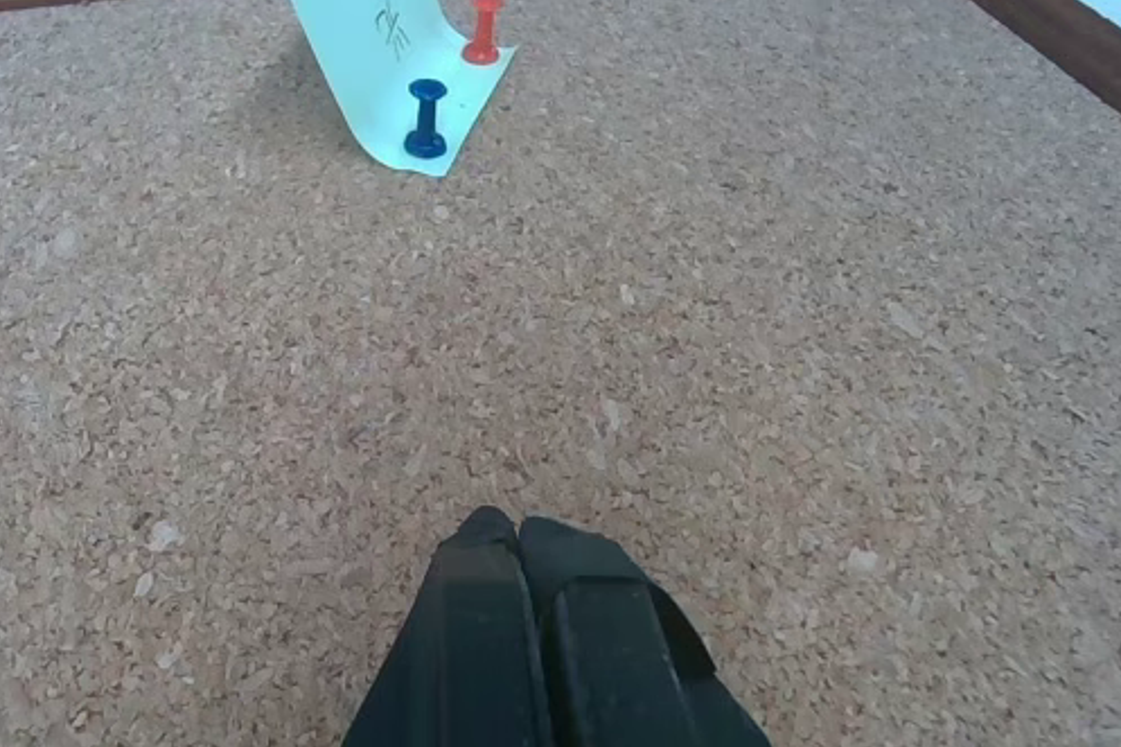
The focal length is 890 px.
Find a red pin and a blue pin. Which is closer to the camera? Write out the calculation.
Red pin: pixel (488, 28), depth ≈ 17.8 cm
Blue pin: pixel (427, 118), depth ≈ 15.7 cm
Compare the depths: 15.7 < 17.8
Answer: blue pin
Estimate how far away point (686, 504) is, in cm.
11.0
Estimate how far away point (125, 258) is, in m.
0.14
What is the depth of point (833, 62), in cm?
18.0
